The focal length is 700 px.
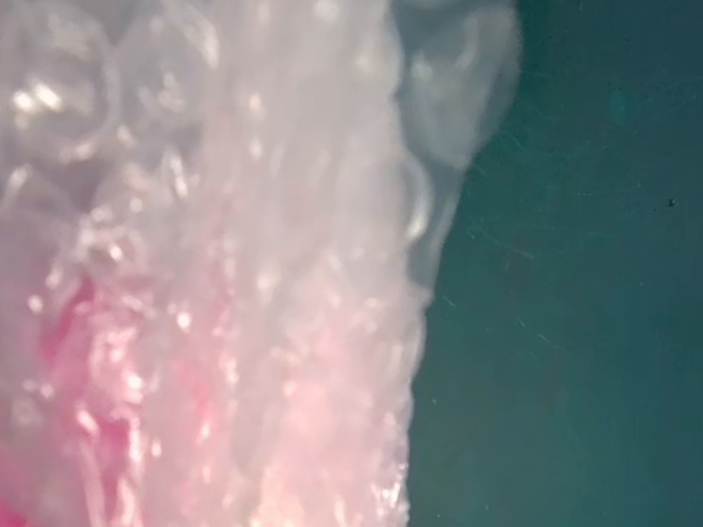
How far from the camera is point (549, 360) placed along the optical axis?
28.1 centimetres

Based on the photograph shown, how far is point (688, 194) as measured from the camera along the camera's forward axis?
345 mm

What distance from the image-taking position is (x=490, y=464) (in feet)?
0.853

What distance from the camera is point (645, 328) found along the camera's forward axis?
1.072 ft

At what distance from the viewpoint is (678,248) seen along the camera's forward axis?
0.341 meters

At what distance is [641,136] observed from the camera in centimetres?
31.5

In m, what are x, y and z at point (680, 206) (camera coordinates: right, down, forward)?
(0.131, -0.021, 0.340)

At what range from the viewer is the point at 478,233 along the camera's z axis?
0.812 ft

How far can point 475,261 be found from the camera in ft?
0.812

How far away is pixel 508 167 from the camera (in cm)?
25.6
